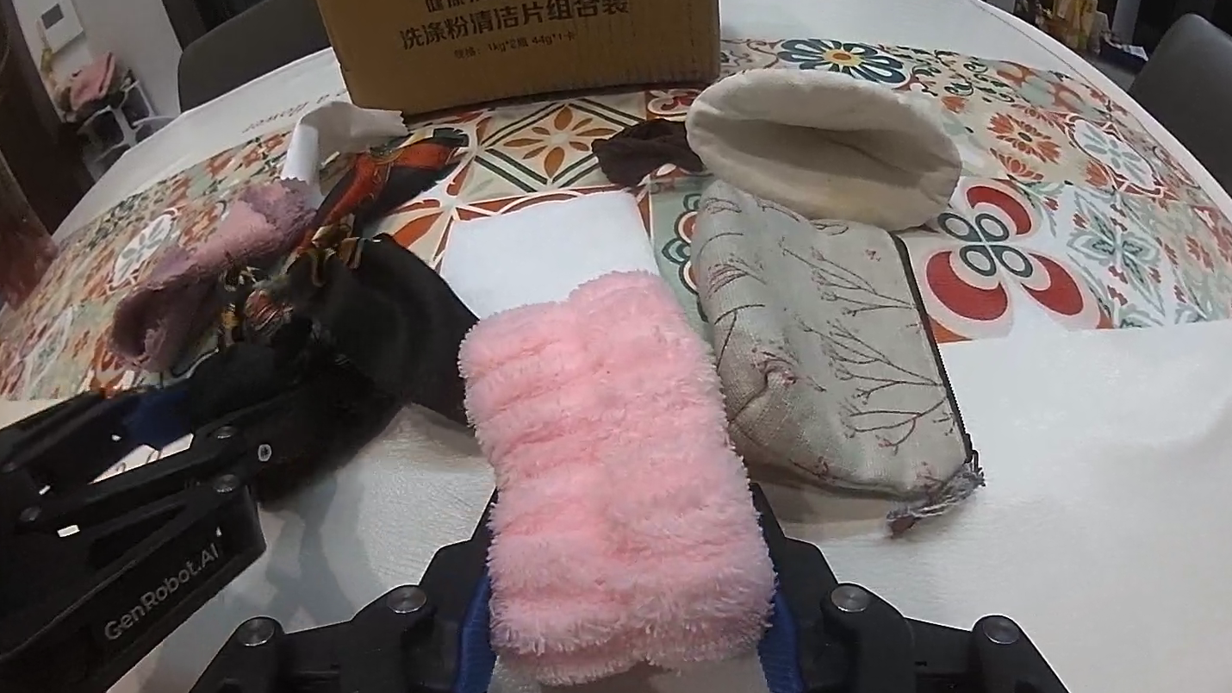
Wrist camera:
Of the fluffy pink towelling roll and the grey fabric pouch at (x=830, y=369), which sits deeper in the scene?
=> The grey fabric pouch.
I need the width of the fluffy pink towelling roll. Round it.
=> Approx. 2 inches.
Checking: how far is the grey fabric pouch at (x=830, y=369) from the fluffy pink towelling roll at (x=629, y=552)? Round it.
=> Approx. 3 inches.
